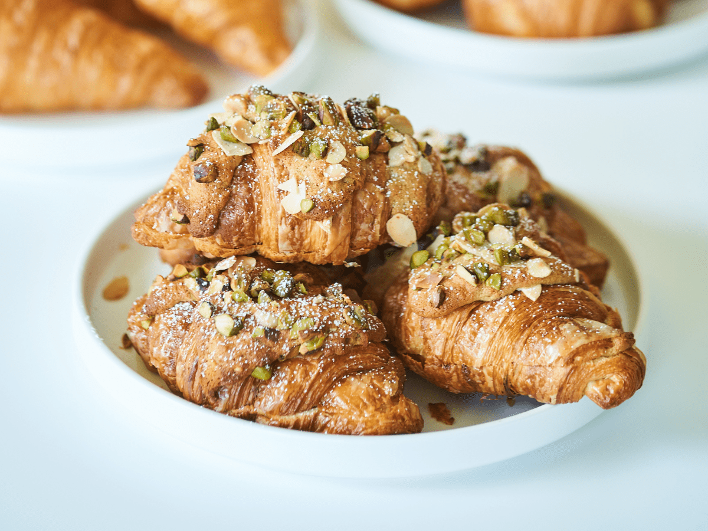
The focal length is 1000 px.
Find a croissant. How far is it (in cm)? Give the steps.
Pixel: (296, 181)
Edge pixels: (137, 211), (442, 169)
Span in the image = sqrt((442 - 137)**2 + (211 - 169)**2) = 308 px
Real span ~ 13.5 cm
Distance from the camera = focal length * real span / span in the image = 1000 * 13.5 / 308 = 43.8 cm
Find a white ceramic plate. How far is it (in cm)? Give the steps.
Pixel: (303, 446)
Edge pixels: (82, 357), (596, 412)
Span in the image = sqrt((596 - 82)**2 + (412 - 357)**2) = 517 px
Real span ~ 21.7 cm
Distance from the camera = focal length * real span / span in the image = 1000 * 21.7 / 517 = 42.0 cm
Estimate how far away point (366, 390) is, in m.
0.416
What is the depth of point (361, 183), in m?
0.437
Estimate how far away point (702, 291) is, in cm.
54.3
